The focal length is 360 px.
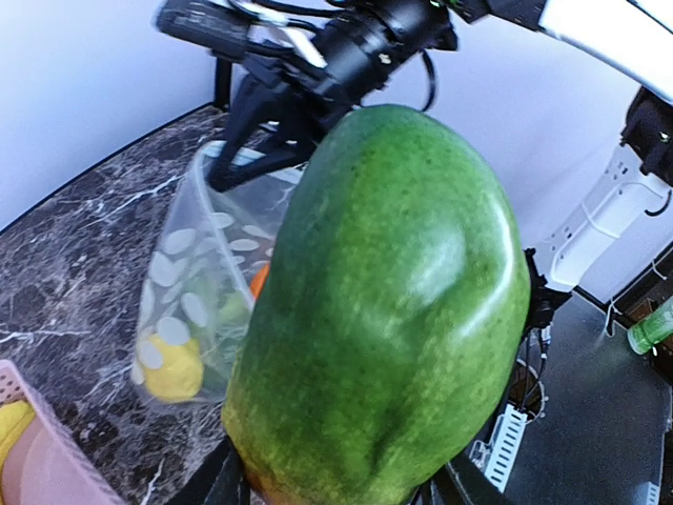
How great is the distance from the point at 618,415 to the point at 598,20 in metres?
0.616

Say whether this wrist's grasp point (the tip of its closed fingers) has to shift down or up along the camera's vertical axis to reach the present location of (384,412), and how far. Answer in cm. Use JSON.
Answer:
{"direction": "up", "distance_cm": 2.8}

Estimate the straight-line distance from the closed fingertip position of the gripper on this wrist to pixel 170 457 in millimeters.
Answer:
332

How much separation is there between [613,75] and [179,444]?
77.9 cm

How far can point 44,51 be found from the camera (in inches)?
14.68

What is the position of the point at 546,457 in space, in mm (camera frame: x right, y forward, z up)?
(309, 388, -286)

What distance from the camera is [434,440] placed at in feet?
0.185

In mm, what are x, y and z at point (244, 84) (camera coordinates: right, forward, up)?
(-53, 208, 107)

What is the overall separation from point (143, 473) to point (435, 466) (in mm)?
378

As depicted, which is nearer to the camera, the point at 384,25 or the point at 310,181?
the point at 310,181

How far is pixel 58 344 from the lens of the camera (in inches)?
14.23

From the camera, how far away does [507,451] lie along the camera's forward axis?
390mm

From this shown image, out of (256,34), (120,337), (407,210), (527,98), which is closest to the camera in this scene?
(407,210)

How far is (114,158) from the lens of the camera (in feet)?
1.935

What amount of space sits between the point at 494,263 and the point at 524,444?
495 millimetres

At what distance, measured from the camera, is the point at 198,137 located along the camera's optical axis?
673 mm

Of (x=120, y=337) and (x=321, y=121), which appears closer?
(x=321, y=121)

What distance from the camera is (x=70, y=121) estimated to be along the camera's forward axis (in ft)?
1.618

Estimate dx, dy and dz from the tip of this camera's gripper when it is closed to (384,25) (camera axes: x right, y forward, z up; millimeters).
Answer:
(33, 100, 196)

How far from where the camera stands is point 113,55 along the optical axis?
0.494 m

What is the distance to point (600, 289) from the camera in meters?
0.604

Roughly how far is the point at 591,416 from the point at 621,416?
0.093m

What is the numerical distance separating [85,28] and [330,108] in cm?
53.1

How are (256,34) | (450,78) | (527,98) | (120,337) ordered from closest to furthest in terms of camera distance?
(256,34), (120,337), (527,98), (450,78)

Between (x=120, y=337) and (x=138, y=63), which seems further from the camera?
(x=138, y=63)

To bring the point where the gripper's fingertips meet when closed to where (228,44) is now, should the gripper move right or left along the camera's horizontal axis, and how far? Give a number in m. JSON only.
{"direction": "left", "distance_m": 0.053}

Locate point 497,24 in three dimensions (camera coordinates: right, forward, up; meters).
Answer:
(0.267, 0.443, 0.358)
